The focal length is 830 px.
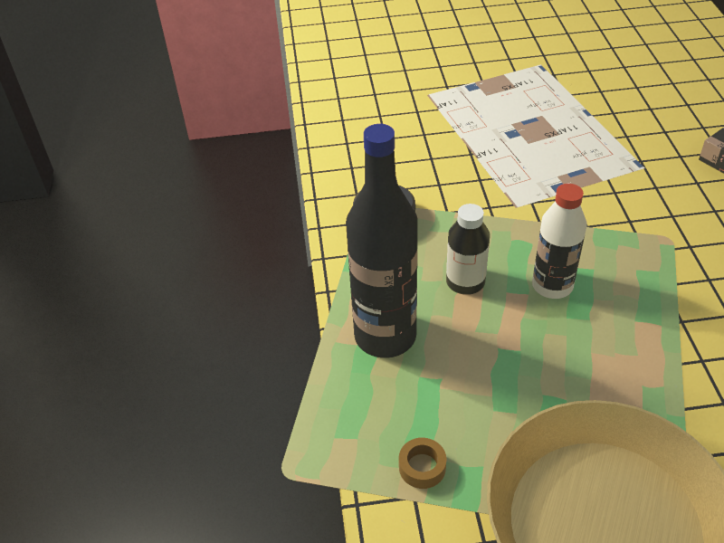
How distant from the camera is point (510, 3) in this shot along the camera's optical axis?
153.3 centimetres

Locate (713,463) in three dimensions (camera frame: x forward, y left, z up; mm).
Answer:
(819, -348, -190)

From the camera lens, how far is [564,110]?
1299mm

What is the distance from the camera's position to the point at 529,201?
1.16m

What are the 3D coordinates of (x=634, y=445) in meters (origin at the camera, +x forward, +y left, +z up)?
(0.874, -0.288, -0.184)

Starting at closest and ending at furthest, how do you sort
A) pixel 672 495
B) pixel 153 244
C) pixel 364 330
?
pixel 672 495 → pixel 364 330 → pixel 153 244

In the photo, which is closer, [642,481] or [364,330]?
[642,481]

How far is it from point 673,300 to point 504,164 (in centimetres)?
32.4

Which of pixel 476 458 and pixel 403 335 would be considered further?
pixel 403 335

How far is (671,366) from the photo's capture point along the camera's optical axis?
954mm

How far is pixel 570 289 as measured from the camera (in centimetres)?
103.0

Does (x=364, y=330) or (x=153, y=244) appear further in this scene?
(x=153, y=244)

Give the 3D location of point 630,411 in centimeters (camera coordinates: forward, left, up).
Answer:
(86.7, -28.1, -14.6)

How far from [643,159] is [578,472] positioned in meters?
0.54

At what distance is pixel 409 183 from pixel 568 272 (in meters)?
0.30

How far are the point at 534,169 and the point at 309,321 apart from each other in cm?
106.1

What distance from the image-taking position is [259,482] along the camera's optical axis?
6.026 ft

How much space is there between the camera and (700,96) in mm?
1311

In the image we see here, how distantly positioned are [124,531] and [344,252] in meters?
1.01

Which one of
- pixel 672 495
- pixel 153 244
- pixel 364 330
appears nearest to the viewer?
pixel 672 495

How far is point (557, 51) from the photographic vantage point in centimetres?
141.7

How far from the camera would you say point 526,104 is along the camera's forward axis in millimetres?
1315

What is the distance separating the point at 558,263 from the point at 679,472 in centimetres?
27.2
